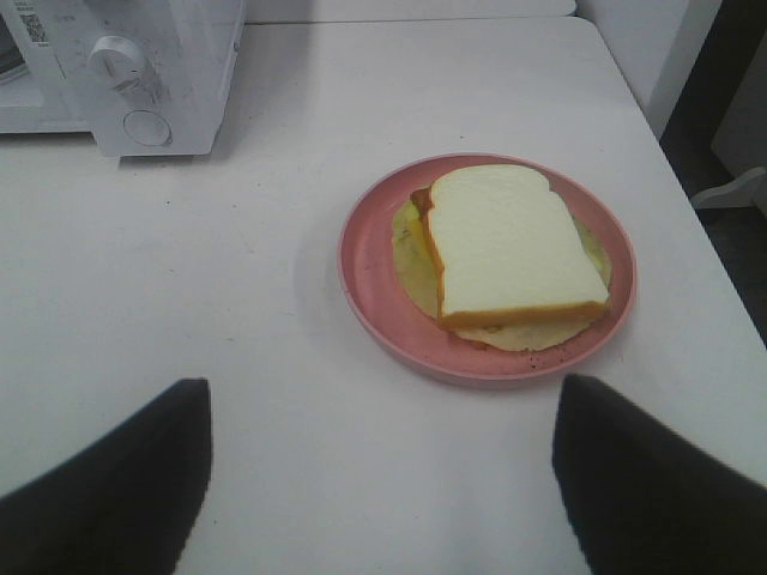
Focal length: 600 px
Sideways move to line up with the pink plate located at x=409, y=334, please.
right 2.3 centimetres
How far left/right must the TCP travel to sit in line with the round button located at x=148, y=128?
left 18.3 centimetres
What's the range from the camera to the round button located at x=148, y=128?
49.1 centimetres
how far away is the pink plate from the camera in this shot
41.1 centimetres
